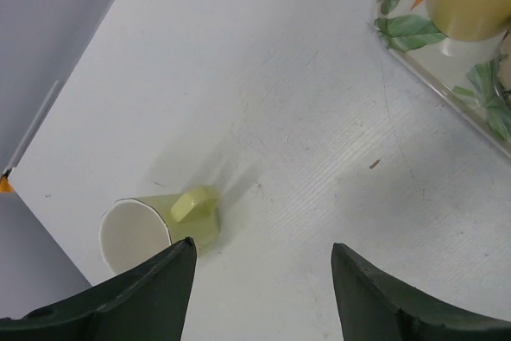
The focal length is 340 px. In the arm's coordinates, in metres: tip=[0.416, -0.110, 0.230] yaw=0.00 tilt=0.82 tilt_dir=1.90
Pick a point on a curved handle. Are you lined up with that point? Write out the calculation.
Curved handle: pixel (202, 198)
Spot straight below the gripper: (339, 202)
Error right in the picture ≈ -0.104 m
Error up in the picture ≈ 0.008 m
Picture right, in the arm's axes = (cos(yaw), sin(yaw)) = (cos(0.00), sin(0.00)) = (1.000, 0.000)
Picture up, in the arm's axes = (-sin(yaw), cos(yaw)) = (0.000, 1.000)
Move = error right × picture right + error up × picture up = -0.104 × (1.000, 0.000) + 0.008 × (0.000, 1.000) = (-0.104, 0.008) m
Target = tip + move = (0.416, -0.110) + (-0.104, 0.008) = (0.312, -0.102) m
Length of the move = √((-0.104)² + 0.008²) = 0.104 m
Lined up (within 0.02 m)? 0.104 ≥ 0.02, so no
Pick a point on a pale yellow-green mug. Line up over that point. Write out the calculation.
Pale yellow-green mug: pixel (139, 227)
Spot straight below the gripper: (339, 202)
Error right in the picture ≈ -0.174 m
Error up in the picture ≈ -0.023 m
Picture right, in the arm's axes = (cos(yaw), sin(yaw)) = (cos(0.00), sin(0.00)) = (1.000, 0.000)
Picture up, in the arm's axes = (-sin(yaw), cos(yaw)) = (0.000, 1.000)
Move = error right × picture right + error up × picture up = -0.174 × (1.000, 0.000) + (-0.023) × (0.000, 1.000) = (-0.174, -0.023) m
Target = tip + move = (0.416, -0.110) + (-0.174, -0.023) = (0.242, -0.133) m
Length of the move = √((-0.174)² + (-0.023)²) = 0.176 m
Lined up before the move (within 0.02 m)? 0.176 ≥ 0.02, so no
